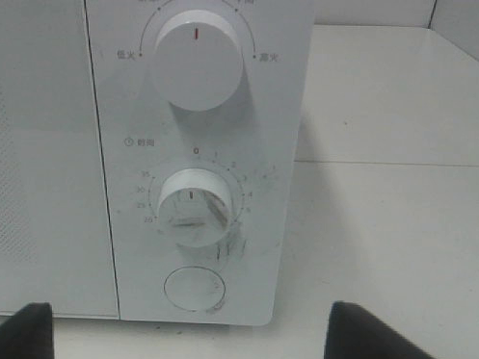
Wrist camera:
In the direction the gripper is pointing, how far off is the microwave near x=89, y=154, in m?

0.131 m

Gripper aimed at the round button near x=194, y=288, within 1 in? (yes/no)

no

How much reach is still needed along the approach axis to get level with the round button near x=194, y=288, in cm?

14.5 cm

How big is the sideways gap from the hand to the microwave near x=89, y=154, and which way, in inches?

left: 1.9 in

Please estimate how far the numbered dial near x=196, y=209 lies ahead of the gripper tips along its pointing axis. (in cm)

11.4 cm

